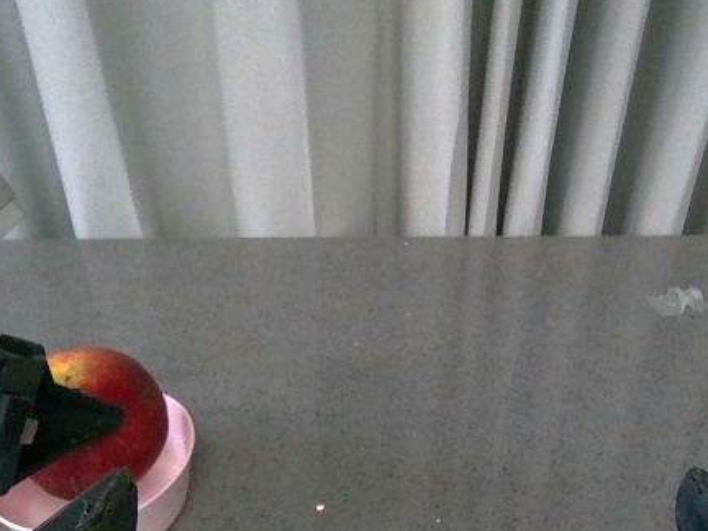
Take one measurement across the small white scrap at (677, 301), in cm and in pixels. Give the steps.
Real span ≈ 5.2 cm
Endpoints: (648, 301), (703, 301)
Span in the image = 703 − 648 = 55 px
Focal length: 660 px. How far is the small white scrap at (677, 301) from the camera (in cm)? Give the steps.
Distance = focal length × real span / span in the image = 660 × 5.2 / 55 = 62.4 cm
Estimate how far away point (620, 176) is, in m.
0.68
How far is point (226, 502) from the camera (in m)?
0.40
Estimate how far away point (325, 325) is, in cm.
57.4
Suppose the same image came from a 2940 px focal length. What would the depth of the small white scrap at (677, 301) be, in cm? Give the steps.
Distance = focal length × real span / span in the image = 2940 × 5.2 / 55 = 278.0 cm
